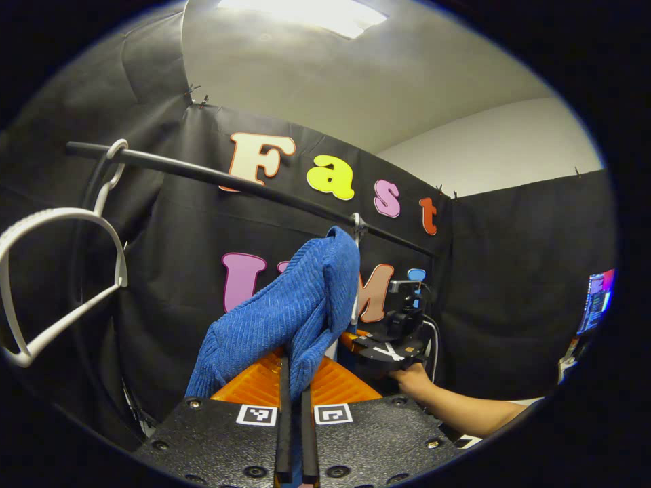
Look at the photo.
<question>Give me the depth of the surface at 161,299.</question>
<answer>477 millimetres</answer>
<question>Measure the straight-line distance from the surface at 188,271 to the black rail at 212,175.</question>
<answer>488 millimetres</answer>
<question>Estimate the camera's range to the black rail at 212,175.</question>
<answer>191 millimetres</answer>
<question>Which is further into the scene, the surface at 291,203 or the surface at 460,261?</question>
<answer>the surface at 460,261</answer>
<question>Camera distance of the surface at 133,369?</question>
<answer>349 millimetres</answer>
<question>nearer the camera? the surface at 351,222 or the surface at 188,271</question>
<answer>the surface at 351,222</answer>
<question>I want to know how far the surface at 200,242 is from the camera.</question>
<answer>576 millimetres</answer>
